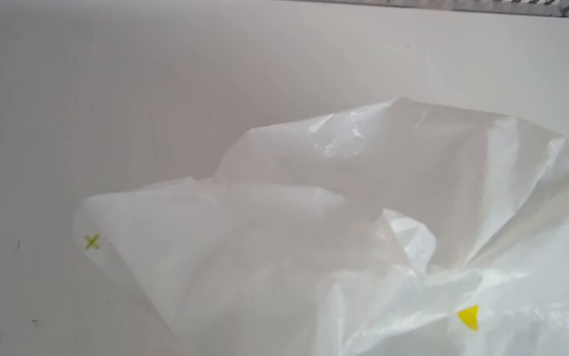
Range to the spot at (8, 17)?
29.5 centimetres
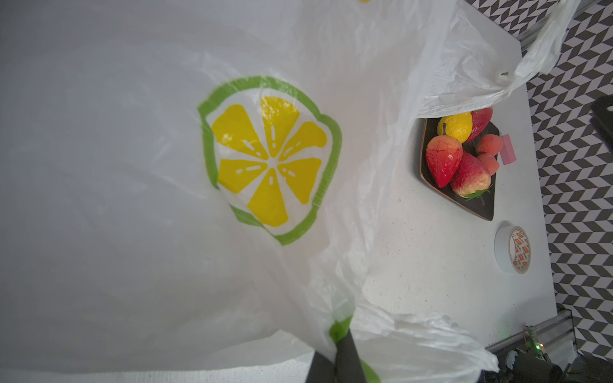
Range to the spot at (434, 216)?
36.8 centimetres
